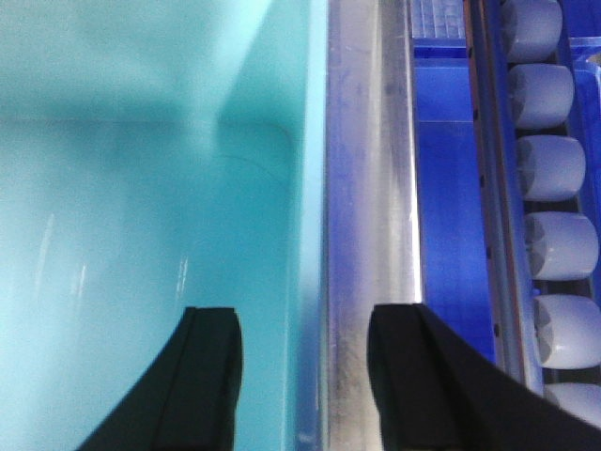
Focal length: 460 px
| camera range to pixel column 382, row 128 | 18.0 cm |
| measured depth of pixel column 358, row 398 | 17.7 cm |
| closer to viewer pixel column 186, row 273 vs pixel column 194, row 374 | pixel column 194, row 374 |
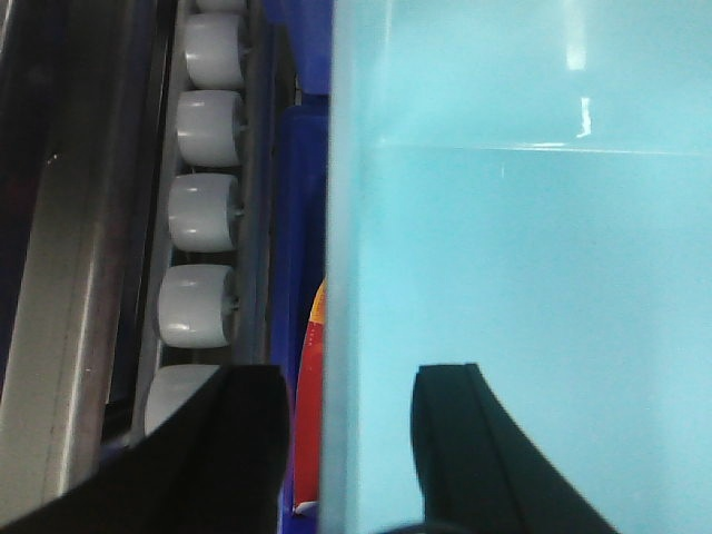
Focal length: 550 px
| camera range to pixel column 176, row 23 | 24.5 cm |
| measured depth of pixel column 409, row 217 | 22.4 cm |
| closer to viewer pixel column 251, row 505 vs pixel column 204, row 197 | pixel column 251, row 505 |
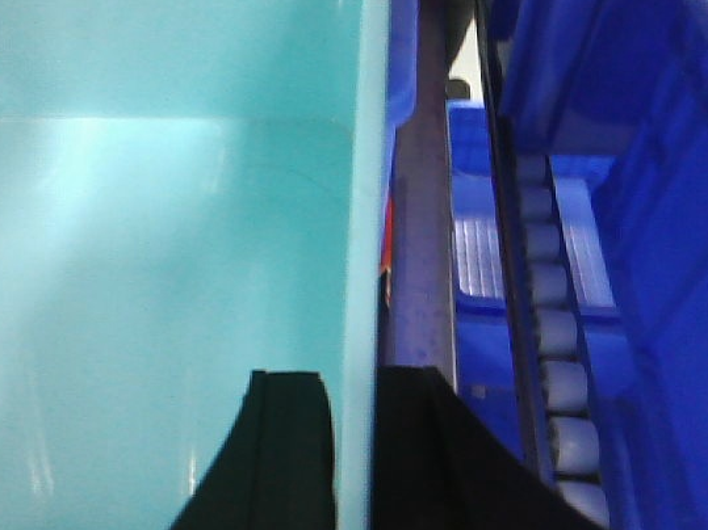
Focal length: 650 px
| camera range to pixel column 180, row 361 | 20.0 cm |
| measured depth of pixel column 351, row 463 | 8.8 cm |
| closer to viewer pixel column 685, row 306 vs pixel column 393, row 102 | pixel column 393, row 102 |
